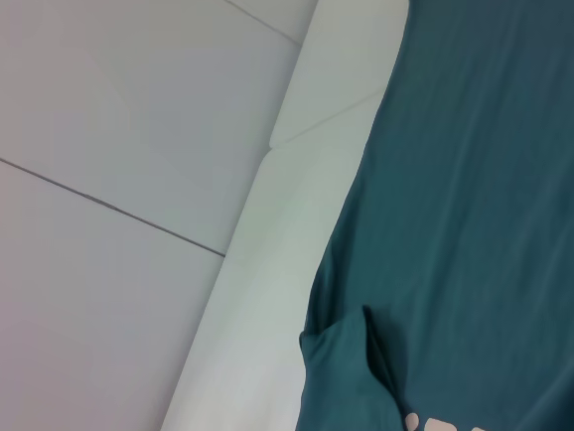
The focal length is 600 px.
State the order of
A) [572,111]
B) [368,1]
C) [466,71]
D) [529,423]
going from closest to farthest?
[529,423] < [572,111] < [466,71] < [368,1]

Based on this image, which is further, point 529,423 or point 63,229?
point 63,229

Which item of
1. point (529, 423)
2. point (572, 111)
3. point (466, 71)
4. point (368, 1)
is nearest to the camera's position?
point (529, 423)

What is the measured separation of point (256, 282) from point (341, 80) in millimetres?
298

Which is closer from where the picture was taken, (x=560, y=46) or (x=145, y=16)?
(x=560, y=46)

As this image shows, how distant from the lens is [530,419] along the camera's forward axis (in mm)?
315

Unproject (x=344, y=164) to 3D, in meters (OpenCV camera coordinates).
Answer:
(0.067, -0.060, 0.703)

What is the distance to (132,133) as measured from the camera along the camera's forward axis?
3.186 ft

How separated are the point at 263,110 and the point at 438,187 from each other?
0.621m

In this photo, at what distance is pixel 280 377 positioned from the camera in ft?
2.033

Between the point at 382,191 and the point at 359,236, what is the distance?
4.9 centimetres

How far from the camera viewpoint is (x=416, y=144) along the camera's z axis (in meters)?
0.563

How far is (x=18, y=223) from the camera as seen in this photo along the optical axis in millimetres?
887

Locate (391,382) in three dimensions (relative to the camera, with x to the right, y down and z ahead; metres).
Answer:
(0.078, 0.125, 0.449)

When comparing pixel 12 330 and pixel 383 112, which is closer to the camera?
pixel 383 112

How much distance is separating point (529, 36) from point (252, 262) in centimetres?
49.4

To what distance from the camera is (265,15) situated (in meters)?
1.087

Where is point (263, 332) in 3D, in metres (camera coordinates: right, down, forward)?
(-0.028, 0.139, 0.714)

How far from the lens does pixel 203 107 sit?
1.027 m

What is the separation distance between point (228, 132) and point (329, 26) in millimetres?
242

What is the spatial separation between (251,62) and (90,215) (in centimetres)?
39.1

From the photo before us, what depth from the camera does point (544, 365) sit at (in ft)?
1.108

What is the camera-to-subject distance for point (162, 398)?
0.958 meters
